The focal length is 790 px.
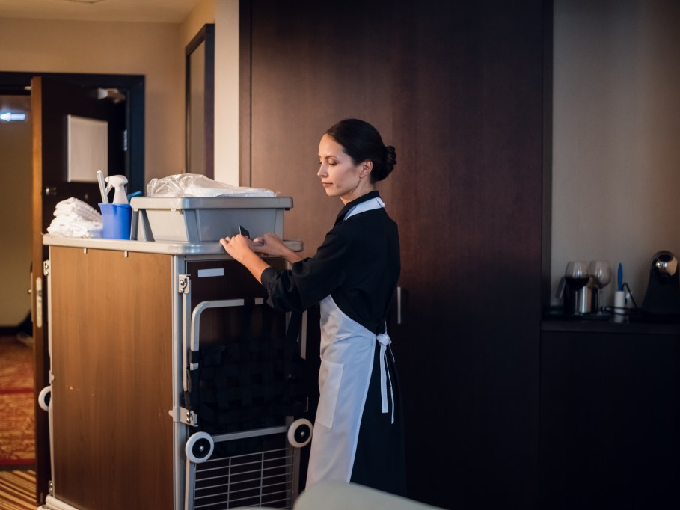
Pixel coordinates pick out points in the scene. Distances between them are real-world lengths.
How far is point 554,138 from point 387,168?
1.29 m

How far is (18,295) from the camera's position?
7.89 metres

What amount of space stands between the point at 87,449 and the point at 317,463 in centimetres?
100

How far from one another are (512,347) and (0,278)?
6.37 m

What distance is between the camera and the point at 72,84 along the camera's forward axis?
4488mm

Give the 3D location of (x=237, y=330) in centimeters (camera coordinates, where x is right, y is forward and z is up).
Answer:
(-30, 231, -22)

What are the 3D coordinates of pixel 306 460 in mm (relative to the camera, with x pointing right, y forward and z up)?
(-108, 2541, -661)

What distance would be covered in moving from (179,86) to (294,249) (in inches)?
120

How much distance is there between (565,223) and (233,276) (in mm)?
1593

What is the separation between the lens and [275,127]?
3.37 m

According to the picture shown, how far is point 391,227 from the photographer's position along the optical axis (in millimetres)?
2199

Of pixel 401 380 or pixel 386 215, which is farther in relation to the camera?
pixel 401 380

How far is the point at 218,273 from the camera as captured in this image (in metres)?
2.27

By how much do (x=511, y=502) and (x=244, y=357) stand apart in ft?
4.30

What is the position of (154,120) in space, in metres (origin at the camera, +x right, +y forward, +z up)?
(-1.22, 5.22, 0.89)

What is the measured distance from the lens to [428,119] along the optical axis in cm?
301

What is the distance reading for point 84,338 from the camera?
2.73m

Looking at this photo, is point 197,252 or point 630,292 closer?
point 197,252

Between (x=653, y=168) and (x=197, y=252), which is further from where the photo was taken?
(x=653, y=168)

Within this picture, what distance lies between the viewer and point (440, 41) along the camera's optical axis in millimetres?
2988

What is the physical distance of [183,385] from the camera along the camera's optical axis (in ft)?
7.29
